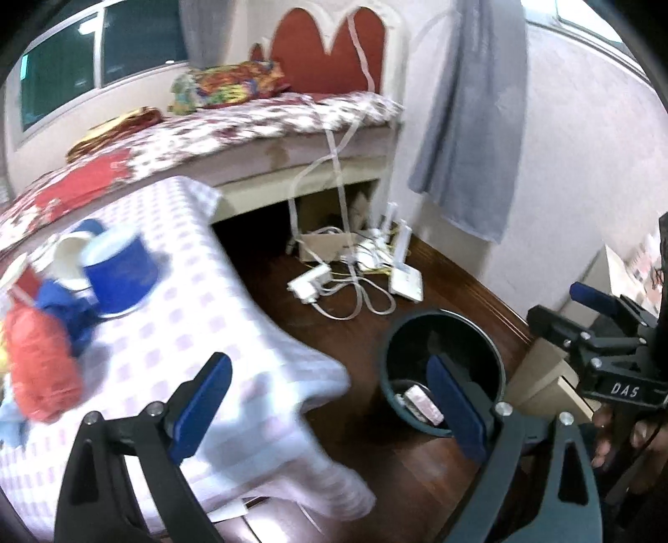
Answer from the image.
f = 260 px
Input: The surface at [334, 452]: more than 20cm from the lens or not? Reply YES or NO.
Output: YES.
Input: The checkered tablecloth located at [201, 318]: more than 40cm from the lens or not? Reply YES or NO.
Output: NO.
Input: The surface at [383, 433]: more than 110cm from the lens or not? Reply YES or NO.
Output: NO.
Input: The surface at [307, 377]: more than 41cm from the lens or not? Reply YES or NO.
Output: NO.
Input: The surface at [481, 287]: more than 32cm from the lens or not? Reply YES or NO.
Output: YES.
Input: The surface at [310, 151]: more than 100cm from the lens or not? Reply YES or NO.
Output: NO.
